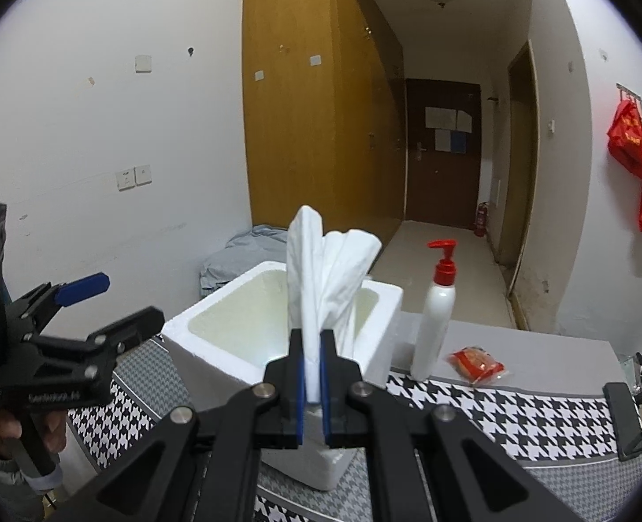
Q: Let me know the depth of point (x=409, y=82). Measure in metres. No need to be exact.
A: 2.97
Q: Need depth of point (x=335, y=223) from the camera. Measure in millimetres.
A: 1467
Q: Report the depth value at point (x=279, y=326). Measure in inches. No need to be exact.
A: 14
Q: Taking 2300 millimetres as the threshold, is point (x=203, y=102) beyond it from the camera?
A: no
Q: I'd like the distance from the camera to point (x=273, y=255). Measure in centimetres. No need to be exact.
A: 138
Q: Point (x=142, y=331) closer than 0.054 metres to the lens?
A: no
